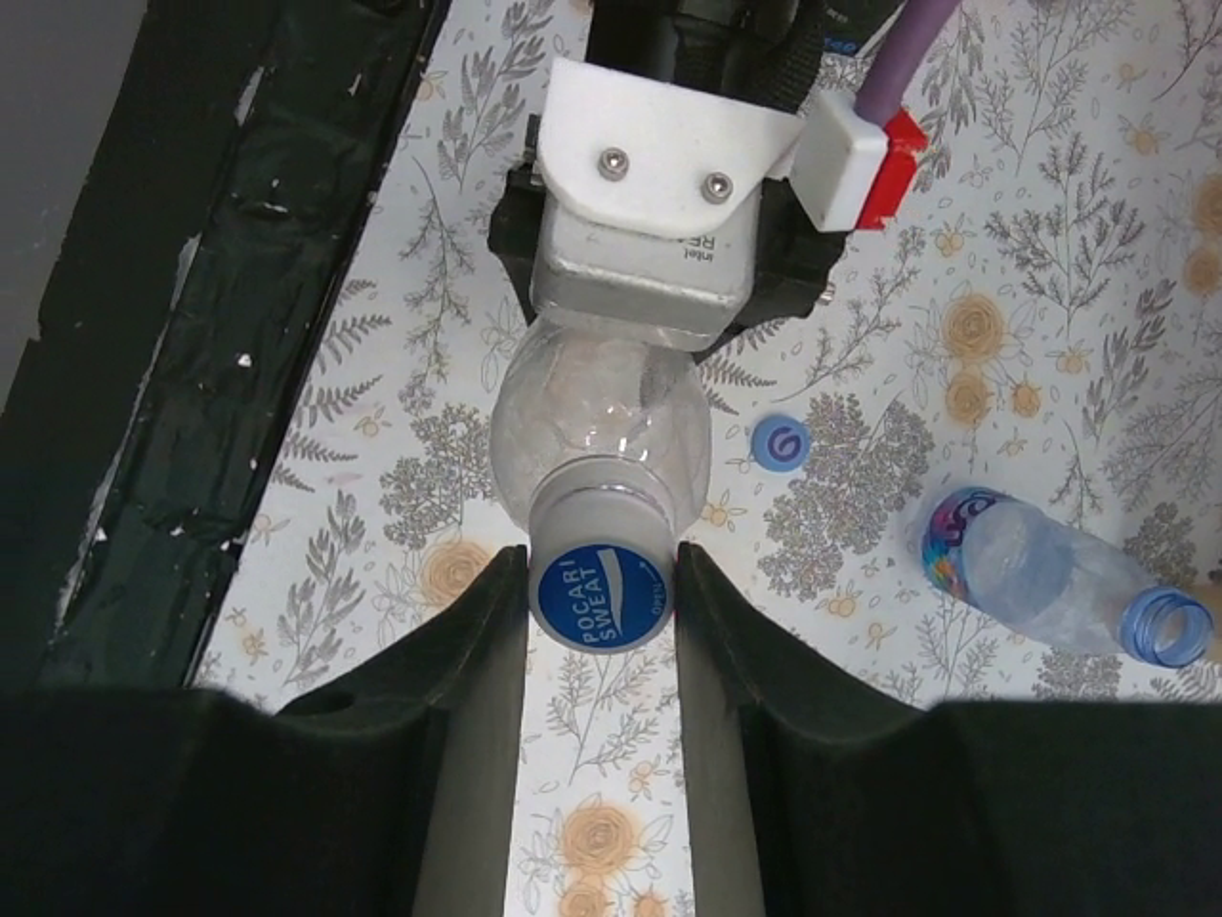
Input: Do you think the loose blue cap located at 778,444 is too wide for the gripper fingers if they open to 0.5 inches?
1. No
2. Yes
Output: 2. Yes
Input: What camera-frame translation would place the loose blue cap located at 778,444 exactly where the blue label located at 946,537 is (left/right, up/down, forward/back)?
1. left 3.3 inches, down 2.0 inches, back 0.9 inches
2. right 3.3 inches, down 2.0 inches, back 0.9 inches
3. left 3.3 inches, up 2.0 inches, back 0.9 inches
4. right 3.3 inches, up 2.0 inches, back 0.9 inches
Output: 2. right 3.3 inches, down 2.0 inches, back 0.9 inches
